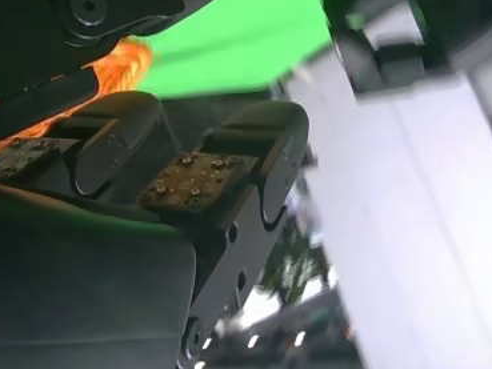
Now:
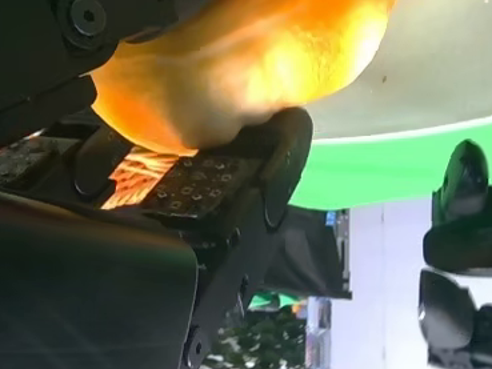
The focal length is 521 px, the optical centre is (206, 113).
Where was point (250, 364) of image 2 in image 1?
[258, 274]
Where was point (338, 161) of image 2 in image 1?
[260, 25]
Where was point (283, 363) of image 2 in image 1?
[287, 259]
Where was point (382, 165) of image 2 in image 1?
[295, 14]
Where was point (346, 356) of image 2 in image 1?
[335, 225]
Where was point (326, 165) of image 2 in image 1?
[252, 33]
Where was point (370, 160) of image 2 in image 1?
[284, 13]
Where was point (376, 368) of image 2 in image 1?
[363, 223]
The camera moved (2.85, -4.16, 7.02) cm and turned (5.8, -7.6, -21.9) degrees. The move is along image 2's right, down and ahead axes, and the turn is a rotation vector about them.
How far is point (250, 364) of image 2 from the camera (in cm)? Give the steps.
In image 1: (258, 274)
Lens distortion: small
Corrected for the turn = (258, 274) rotated by (-5.8, 7.6, 21.9) degrees = (253, 357)
Shift in y = 357 - 364 = -7 px, too small to triangulate
Depth by eye ≈ 455.5 cm
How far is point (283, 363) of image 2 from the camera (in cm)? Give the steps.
In image 1: (287, 259)
Lens distortion: small
Corrected for the turn = (287, 259) rotated by (-5.8, 7.6, 21.9) degrees = (287, 355)
Shift in y = 355 - 363 = -8 px, too small to triangulate
Depth by eye ≈ 460.7 cm
